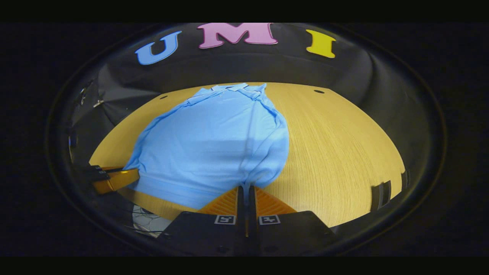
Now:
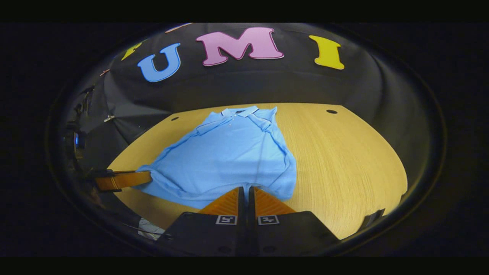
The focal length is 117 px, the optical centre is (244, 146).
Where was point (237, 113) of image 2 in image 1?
[227, 88]
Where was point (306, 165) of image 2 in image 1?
[297, 127]
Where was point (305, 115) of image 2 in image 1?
[294, 93]
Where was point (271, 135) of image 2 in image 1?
[260, 102]
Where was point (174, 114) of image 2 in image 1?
[162, 94]
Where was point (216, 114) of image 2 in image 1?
[206, 90]
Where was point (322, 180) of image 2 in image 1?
[314, 140]
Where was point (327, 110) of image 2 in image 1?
[314, 90]
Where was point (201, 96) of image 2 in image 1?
[193, 75]
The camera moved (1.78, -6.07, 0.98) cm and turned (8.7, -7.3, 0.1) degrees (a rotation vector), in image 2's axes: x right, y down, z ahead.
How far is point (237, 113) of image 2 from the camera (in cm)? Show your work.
In image 1: (227, 88)
Lens distortion: too large to triangulate
Depth ≈ 53.3 cm
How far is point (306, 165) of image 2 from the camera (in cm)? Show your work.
In image 1: (297, 127)
Lens distortion: too large to triangulate
Depth ≈ 22.3 cm
